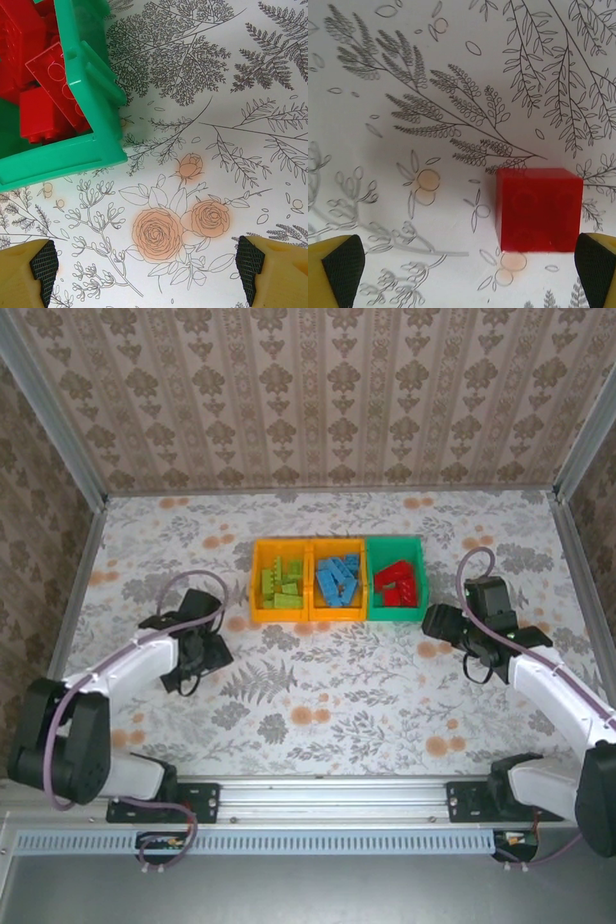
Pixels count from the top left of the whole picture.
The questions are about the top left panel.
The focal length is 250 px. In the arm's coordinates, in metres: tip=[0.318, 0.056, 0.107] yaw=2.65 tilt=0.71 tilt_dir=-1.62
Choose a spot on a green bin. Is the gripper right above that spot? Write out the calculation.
Green bin: pixel (93, 103)
Going straight down, the gripper lands at: (190, 226)
Error right in the image ≈ -0.039 m
Error up in the image ≈ 0.072 m
Image right, in the arm's axes = (cos(yaw), sin(yaw)) = (cos(2.65), sin(2.65)) = (-0.882, 0.472)
Image up, in the arm's axes = (-sin(yaw), cos(yaw)) = (-0.472, -0.882)
Move = error right × image right + error up × image up = -0.039 × (-0.882, 0.472) + 0.072 × (-0.472, -0.882) = (0.000, -0.082) m
New position = tip + move = (0.318, 0.056) + (0.000, -0.082) = (0.318, -0.026) m
Length of the move = √(0.000² + (-0.082)²) = 0.082 m
Lined up (within 0.02 m)? 0.082 ≥ 0.02, so no
